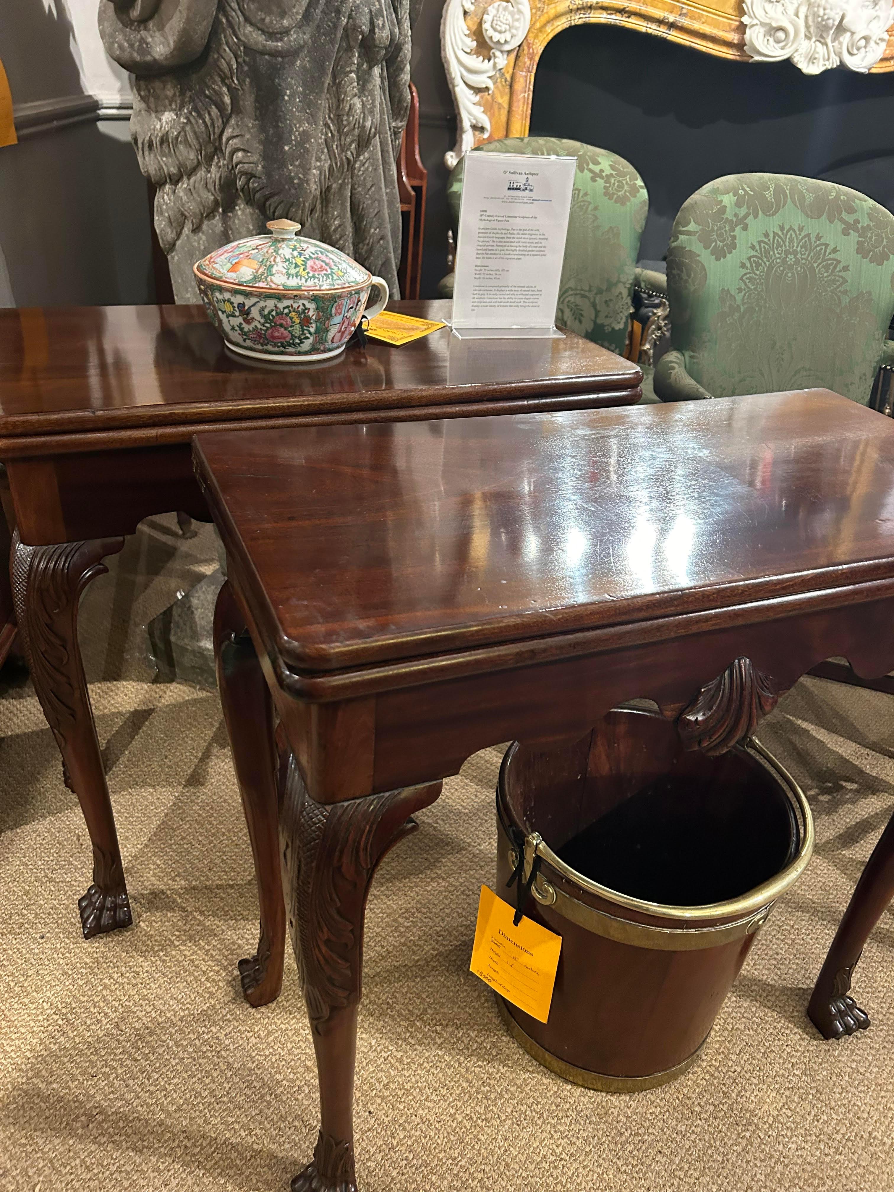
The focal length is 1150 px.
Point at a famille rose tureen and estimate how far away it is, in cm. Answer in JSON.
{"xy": [286, 296], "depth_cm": 148.3}
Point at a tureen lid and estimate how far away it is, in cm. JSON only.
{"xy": [283, 262], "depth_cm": 148.3}
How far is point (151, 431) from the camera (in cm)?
136.3
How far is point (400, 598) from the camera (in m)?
1.07
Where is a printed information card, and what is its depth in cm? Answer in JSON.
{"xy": [511, 243], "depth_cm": 169.1}
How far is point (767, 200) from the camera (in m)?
2.30
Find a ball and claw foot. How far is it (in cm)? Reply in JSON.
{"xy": [261, 974], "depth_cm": 159.1}
